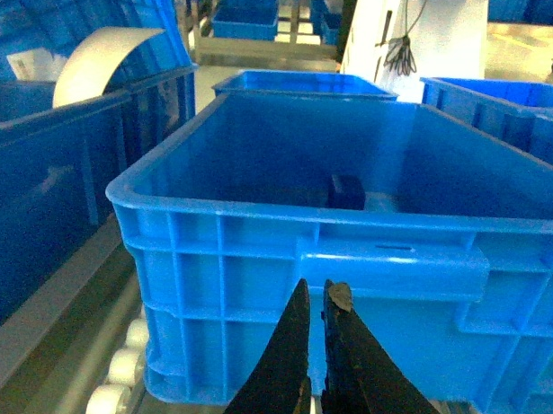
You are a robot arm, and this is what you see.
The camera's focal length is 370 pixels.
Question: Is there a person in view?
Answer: No, nobody can be seen in the photo.

Question: Are the camera and the spot at pixel (341, 295) separated by more than 0.2 m? Answer yes or no.
Answer: no

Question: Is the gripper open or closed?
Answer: The gripper looks closed, with its dark fingertips close together.

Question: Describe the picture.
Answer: A dark gripper points toward a big blue plastic bin holding a small dark object, with rollers beneath and more blue bins around it.

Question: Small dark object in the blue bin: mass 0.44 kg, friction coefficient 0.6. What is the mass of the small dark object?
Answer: 0.44 kg

